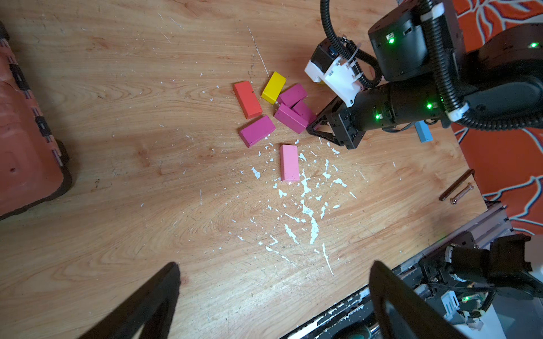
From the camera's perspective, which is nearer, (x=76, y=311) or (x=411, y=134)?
(x=76, y=311)

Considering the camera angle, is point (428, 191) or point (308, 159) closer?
point (308, 159)

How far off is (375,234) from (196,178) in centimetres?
34.4

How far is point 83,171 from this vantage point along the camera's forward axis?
24.2cm

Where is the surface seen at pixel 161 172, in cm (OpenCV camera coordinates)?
(-16.1, 1.1, 27.2)

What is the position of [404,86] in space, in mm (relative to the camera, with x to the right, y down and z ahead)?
(157, -87, 229)

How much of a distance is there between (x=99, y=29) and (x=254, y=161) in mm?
305

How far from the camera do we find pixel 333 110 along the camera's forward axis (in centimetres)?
29.5

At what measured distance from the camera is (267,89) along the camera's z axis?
13.96 inches

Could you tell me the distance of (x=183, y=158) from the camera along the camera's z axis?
287 mm

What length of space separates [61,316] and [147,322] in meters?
0.237

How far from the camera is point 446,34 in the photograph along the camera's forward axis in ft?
0.583

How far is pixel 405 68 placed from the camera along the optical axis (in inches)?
7.91

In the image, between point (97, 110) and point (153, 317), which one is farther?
point (97, 110)

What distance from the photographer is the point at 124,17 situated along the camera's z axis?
309 millimetres

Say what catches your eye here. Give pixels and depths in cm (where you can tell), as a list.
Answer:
- red-brown plastic tool case (26, 132)
- coloured blocks (291, 119): 34.3 cm

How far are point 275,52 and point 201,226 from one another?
0.349 meters

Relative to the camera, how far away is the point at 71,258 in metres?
0.218
